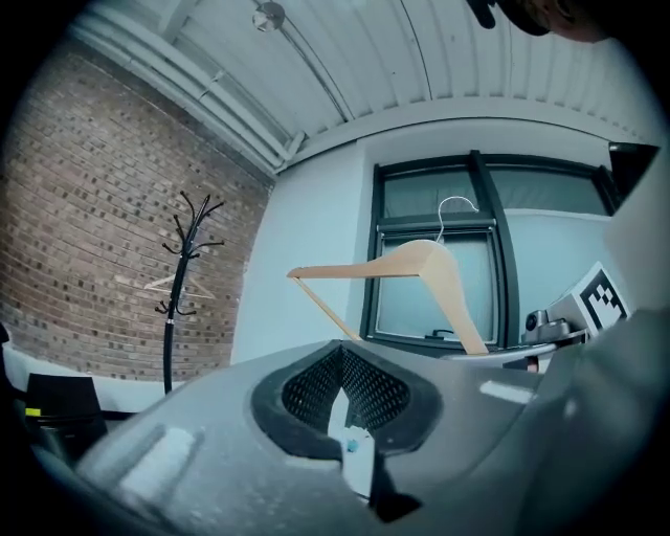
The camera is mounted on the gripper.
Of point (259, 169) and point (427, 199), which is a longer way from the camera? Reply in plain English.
Looking at point (259, 169) and point (427, 199), the one further back is point (259, 169).

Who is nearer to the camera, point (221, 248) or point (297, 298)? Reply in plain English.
Weighing point (221, 248) against point (297, 298) for camera distance, the nearer is point (297, 298).

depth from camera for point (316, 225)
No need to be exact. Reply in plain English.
Measured from the camera, point (316, 225) is 1122 mm away.

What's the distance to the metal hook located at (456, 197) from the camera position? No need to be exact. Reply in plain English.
Along the camera's viewing axis, the metal hook located at (456, 197) is 997 mm out.

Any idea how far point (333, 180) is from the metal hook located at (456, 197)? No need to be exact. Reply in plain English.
The segment joining point (333, 180) and the metal hook located at (456, 197) has a length of 991 mm.

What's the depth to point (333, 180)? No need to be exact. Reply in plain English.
From the viewpoint of this photo, point (333, 180) is 1187 mm away.

